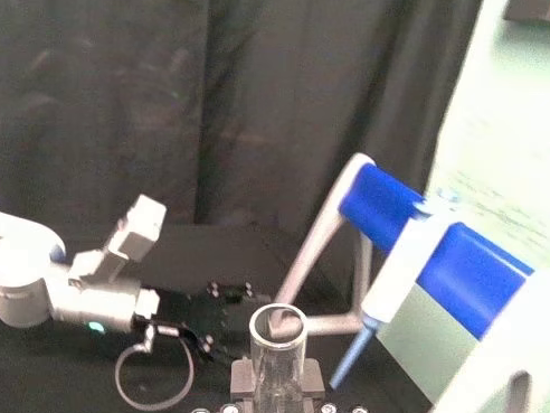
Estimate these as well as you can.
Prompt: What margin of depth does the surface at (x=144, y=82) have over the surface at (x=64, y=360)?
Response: Close to 24.1 cm.

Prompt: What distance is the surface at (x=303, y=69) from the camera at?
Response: 83.8 cm or so.

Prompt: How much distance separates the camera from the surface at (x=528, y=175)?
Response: Around 77.7 cm.

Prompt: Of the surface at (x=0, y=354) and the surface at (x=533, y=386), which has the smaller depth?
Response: The surface at (x=533, y=386) is nearer.

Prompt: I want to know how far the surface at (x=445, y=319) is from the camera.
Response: It's about 93.8 cm away.

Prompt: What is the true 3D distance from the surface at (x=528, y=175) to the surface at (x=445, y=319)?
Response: I'd say 33.9 cm.

